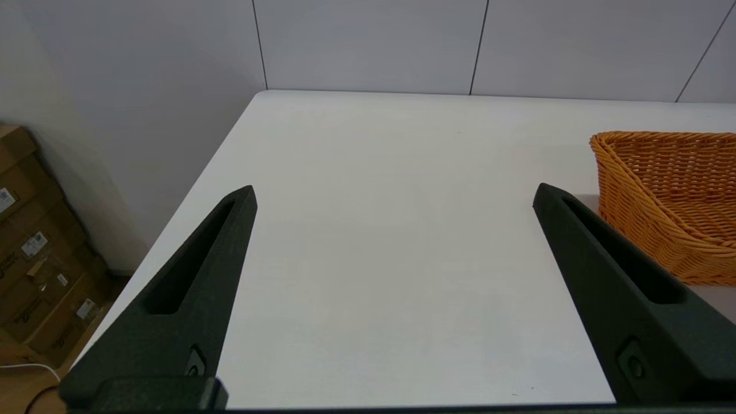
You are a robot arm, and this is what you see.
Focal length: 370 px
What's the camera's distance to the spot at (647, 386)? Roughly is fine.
7 cm
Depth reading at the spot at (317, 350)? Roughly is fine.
31 cm
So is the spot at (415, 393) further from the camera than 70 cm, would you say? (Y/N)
N
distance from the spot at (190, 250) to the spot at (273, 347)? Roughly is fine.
24 cm
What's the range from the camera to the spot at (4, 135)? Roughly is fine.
79 cm
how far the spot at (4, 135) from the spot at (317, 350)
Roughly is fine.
93 cm
